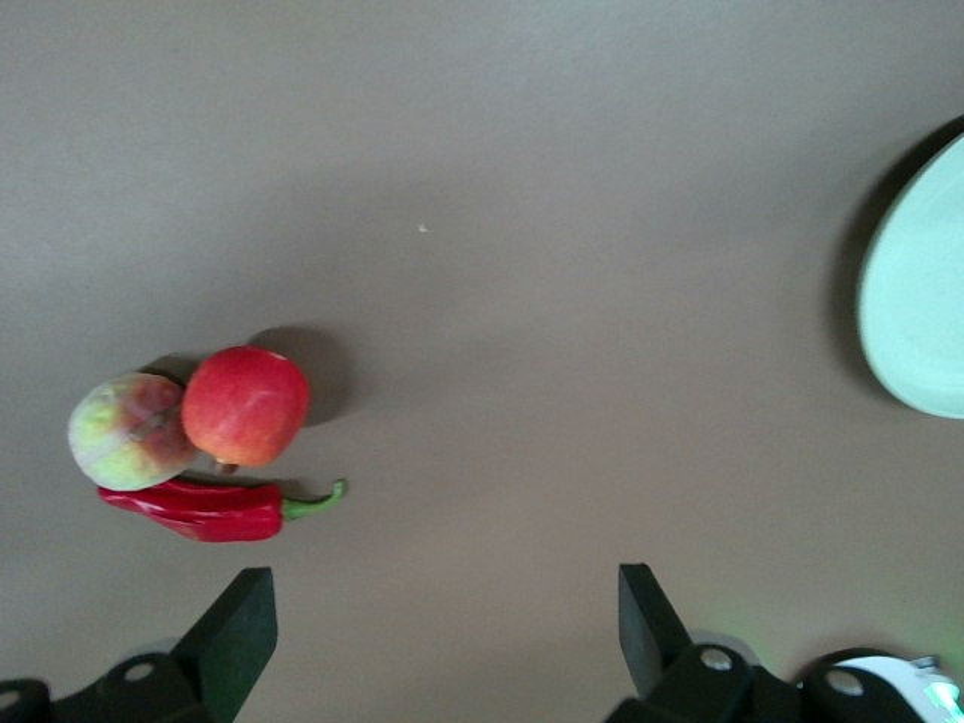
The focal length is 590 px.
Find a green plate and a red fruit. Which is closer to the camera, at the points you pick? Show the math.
Green plate: at (912, 282), depth ≈ 40.3 cm
Red fruit: at (246, 398), depth ≈ 35.8 cm
Comparison: 35.8 < 40.3
Closer: red fruit
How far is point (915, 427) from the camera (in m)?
0.461
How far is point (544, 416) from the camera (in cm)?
44.3
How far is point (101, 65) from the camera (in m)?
0.335
